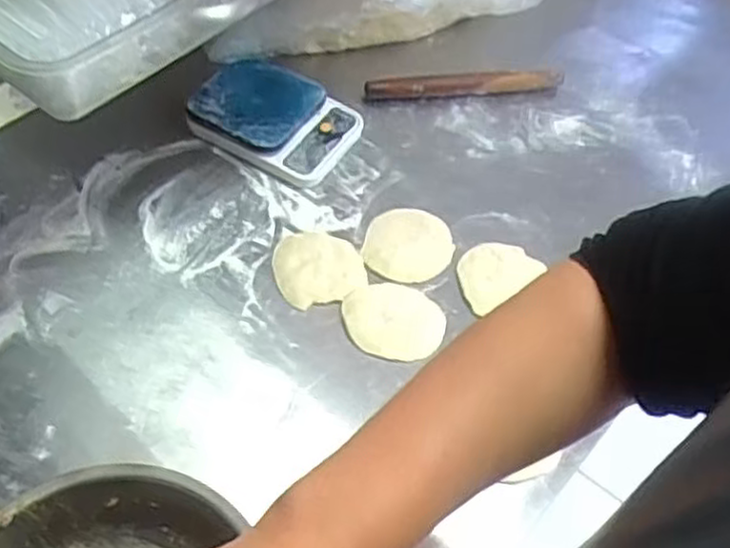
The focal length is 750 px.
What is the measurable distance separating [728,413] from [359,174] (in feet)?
2.076

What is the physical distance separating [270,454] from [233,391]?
0.227 ft

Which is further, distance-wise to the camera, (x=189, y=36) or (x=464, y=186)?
(x=464, y=186)

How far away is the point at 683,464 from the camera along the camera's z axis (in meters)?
0.273

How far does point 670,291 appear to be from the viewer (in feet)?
1.261

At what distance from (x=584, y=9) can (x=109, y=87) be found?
2.622 ft

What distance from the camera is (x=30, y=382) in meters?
0.670

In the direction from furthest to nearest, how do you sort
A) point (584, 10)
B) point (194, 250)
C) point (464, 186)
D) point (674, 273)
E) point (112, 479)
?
point (584, 10)
point (464, 186)
point (194, 250)
point (112, 479)
point (674, 273)

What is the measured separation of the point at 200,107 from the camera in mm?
856

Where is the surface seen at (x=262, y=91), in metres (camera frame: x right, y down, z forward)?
(-0.122, -0.214, 0.892)

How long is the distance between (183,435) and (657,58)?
32.33 inches

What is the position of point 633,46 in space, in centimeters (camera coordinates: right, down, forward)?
(36.9, -31.3, 108.0)

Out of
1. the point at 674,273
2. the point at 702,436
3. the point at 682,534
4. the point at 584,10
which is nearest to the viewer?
the point at 682,534

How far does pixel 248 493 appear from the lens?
0.648 meters

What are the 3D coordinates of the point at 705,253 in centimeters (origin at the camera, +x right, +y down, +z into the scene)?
(16.1, -0.9, 36.8)

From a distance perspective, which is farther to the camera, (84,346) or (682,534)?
(84,346)

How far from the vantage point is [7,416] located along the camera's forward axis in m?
0.649

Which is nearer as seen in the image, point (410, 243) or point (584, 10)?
point (410, 243)

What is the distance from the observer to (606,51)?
107.2 cm

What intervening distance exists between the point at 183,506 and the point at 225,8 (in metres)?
0.402

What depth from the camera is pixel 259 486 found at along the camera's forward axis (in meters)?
0.655

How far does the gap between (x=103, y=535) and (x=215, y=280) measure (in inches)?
10.99

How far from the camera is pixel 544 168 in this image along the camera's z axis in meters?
0.907
